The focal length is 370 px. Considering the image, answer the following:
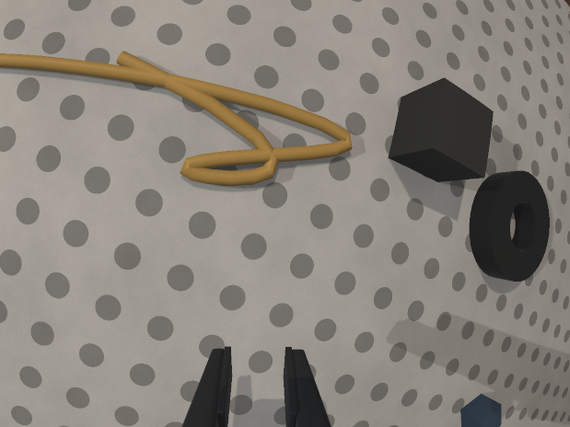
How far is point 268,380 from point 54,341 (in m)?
0.108

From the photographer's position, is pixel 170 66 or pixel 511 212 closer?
pixel 170 66

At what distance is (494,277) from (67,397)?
0.868 feet

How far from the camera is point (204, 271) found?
0.164m

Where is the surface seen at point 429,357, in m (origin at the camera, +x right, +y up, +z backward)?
(0.092, -0.089, -0.207)

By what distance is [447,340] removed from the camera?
211 mm

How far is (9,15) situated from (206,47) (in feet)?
0.355

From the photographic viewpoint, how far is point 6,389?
0.432 feet

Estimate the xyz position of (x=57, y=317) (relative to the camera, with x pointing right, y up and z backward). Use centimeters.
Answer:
(-10.4, -4.9, -14.2)

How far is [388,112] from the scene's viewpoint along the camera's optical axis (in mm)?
194

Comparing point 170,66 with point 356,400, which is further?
point 356,400

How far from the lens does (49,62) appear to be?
13.3 centimetres

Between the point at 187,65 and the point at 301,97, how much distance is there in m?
0.058

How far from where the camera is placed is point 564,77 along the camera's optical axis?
10.32 inches

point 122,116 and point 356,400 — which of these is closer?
point 122,116

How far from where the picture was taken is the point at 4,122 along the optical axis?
0.133 metres

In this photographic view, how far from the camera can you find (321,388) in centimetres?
18.4
